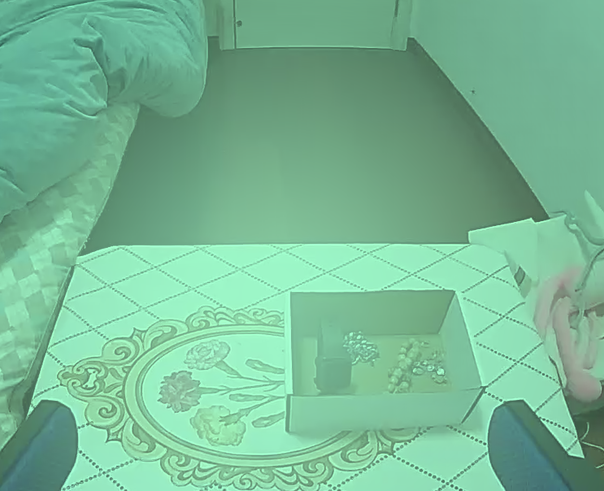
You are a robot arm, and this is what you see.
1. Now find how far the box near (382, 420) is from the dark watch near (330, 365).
7.2 cm
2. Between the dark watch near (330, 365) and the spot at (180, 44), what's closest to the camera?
The dark watch near (330, 365)
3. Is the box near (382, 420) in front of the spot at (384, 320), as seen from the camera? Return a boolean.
True
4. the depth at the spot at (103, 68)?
79.2 cm
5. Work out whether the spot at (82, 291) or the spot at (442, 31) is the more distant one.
The spot at (442, 31)
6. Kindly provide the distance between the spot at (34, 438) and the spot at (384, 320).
46.2 cm
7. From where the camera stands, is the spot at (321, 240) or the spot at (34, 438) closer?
The spot at (34, 438)
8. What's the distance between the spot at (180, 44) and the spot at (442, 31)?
127.6 cm
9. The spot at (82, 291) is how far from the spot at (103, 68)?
44.1 cm
